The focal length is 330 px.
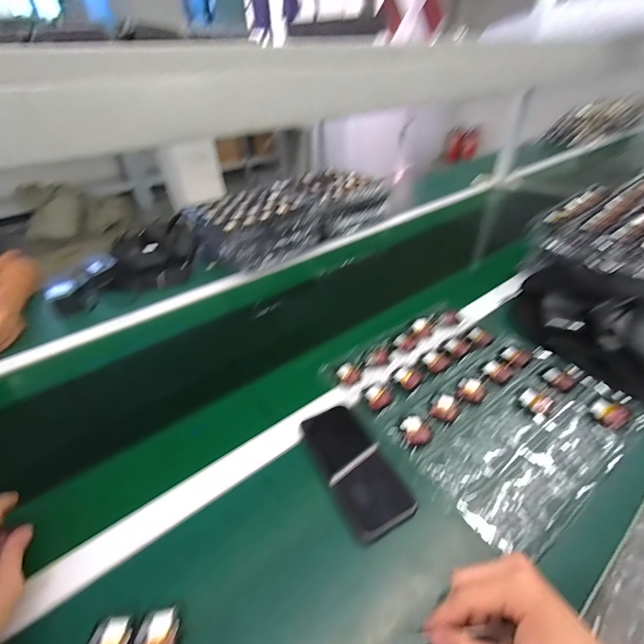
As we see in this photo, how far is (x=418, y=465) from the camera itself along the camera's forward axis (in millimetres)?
415

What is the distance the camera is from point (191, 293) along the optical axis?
2.693 ft

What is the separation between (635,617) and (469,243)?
1.143m

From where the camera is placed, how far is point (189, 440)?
711mm

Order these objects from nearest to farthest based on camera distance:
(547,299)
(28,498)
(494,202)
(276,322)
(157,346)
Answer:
1. (28,498)
2. (547,299)
3. (157,346)
4. (276,322)
5. (494,202)

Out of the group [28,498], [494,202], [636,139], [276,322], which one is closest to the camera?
[28,498]

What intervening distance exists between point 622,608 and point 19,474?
1.284m

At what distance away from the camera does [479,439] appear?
44.0 cm

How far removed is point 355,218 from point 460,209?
50.1cm

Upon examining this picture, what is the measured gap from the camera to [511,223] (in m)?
1.272

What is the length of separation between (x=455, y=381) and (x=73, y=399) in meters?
0.626

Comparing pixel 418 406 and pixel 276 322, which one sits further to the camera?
pixel 276 322

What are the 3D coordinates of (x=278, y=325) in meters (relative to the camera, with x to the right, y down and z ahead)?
(-0.127, 0.010, 0.951)

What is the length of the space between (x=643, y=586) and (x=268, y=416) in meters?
1.014

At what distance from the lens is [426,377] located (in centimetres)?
52.2

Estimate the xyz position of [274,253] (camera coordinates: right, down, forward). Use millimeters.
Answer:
(-121, -175, 837)

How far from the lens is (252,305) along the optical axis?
35.23 inches

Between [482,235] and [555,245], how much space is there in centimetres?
73.0

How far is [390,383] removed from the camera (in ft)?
1.673

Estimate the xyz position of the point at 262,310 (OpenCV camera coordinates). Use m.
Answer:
(-0.165, -0.032, 0.913)

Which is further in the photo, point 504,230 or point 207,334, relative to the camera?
point 504,230

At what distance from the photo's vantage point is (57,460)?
479 millimetres
